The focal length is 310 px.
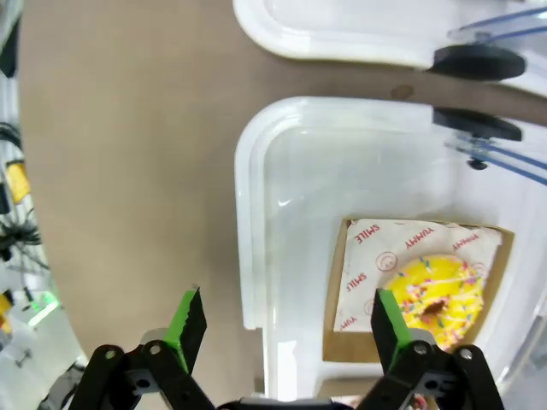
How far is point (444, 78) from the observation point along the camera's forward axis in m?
0.186

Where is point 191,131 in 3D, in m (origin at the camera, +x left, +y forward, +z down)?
(0.062, 0.221, -0.060)

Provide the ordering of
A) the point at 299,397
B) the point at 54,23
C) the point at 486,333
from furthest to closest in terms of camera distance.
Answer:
the point at 299,397 → the point at 486,333 → the point at 54,23

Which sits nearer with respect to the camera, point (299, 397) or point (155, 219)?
point (155, 219)

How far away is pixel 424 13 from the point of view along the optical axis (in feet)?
0.515

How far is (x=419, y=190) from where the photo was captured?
8.25 inches

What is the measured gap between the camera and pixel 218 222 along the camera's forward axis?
0.801 ft

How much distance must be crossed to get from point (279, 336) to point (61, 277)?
0.821 feet

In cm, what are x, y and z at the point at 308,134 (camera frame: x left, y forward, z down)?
(-2.2, 19.8, -5.1)

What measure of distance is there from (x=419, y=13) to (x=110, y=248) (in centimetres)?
32.0

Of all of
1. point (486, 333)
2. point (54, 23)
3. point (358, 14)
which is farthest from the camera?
point (486, 333)

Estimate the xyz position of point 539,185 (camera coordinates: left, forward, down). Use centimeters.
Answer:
(-22.0, 18.8, -2.2)

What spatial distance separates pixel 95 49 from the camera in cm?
20.4

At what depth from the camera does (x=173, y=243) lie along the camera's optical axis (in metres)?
0.255

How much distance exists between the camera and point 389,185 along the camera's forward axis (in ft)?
0.690

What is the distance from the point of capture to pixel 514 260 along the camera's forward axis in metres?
0.219

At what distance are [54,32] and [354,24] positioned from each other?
0.855 ft

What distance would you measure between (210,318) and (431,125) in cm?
24.7

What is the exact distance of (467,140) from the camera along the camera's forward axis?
0.518ft

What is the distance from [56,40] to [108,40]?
6.6 centimetres

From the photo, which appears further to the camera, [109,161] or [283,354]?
[283,354]

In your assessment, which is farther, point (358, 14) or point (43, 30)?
point (43, 30)

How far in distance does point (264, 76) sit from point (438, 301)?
21.1 cm
